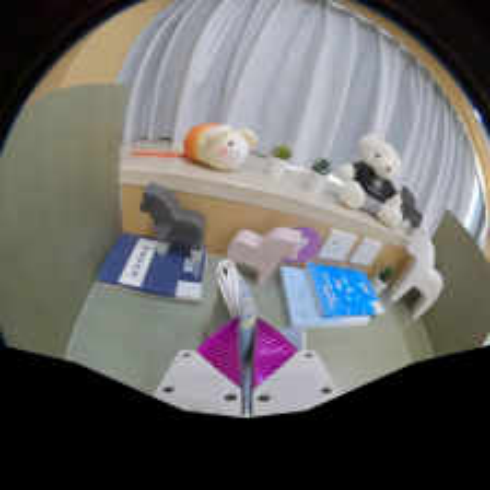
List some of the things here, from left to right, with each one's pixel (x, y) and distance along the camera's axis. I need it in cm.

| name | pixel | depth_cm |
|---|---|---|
| blue book | [134, 265] | 35.6 |
| dark gray horse figurine | [173, 224] | 35.0 |
| orange and white plush toy | [222, 147] | 37.4 |
| pink horse figurine | [265, 252] | 39.3 |
| small potted plant | [278, 156] | 47.8 |
| light blue book | [302, 311] | 39.2 |
| purple round object | [311, 241] | 46.8 |
| small potted plant | [318, 176] | 45.6 |
| white wall socket | [337, 243] | 46.8 |
| blue book | [337, 292] | 44.8 |
| white teddy bear | [368, 184] | 45.2 |
| white wall socket | [368, 250] | 48.5 |
| small potted plant | [381, 281] | 50.3 |

